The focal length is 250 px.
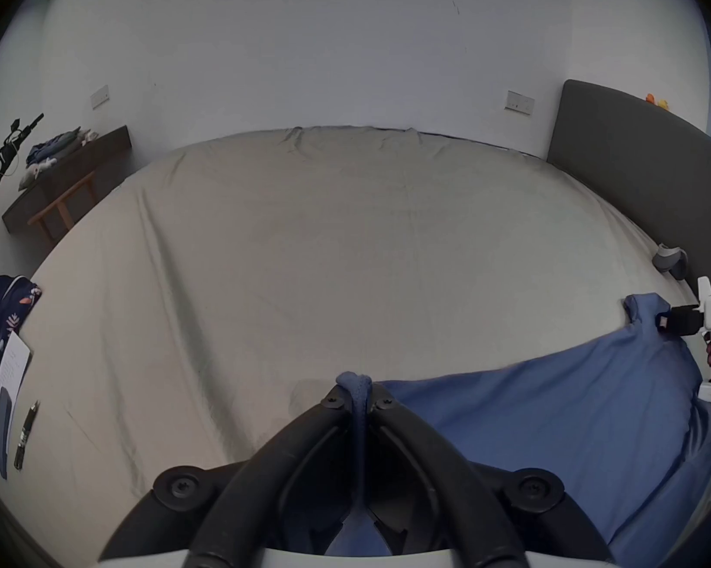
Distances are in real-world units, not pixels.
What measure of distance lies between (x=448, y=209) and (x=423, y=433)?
41.3 cm

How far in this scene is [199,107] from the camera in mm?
776

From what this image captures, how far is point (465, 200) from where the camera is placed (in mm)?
442

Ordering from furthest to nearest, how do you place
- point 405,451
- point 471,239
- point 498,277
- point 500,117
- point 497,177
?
1. point 500,117
2. point 497,177
3. point 471,239
4. point 498,277
5. point 405,451

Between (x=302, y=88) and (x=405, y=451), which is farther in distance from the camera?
(x=302, y=88)

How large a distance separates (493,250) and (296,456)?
36.0cm

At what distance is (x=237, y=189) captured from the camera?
0.46 metres

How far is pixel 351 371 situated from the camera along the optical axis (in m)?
0.20

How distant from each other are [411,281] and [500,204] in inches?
13.19

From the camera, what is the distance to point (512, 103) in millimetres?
799

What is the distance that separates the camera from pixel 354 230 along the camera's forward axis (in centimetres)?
34.8

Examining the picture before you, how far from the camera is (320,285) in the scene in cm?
27.0

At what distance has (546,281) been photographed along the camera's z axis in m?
0.28

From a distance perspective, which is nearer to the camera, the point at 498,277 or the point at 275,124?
the point at 498,277

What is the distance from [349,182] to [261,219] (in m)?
0.20

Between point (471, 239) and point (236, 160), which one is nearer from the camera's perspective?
point (471, 239)

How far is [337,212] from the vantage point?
1.269 ft

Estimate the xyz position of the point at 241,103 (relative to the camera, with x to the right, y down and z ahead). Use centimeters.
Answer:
(-49.6, -78.1, 80.3)

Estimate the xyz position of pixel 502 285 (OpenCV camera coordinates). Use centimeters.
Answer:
(18.5, 0.2, 27.6)

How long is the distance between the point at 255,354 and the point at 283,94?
1068 mm

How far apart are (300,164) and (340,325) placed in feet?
1.58

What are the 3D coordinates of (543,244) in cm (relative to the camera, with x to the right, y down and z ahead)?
(33.1, -6.8, 34.8)

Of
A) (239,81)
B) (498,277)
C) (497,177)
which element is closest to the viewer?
(498,277)
